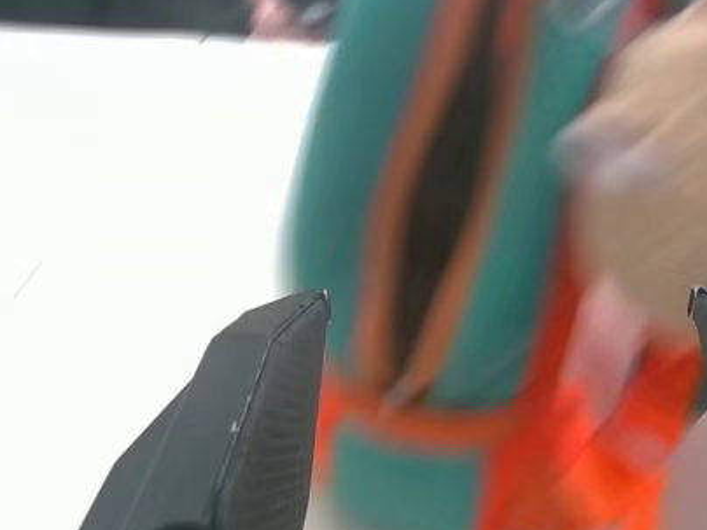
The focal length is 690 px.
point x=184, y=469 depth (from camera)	6.4 centimetres.
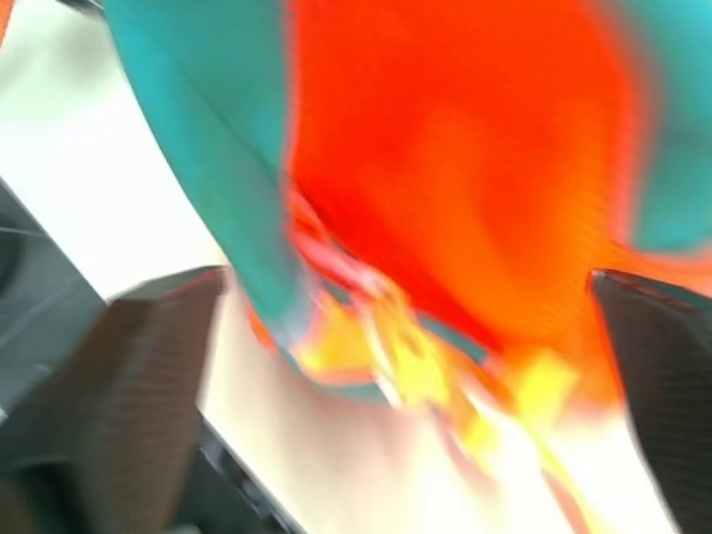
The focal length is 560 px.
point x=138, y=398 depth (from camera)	7.0 centimetres.
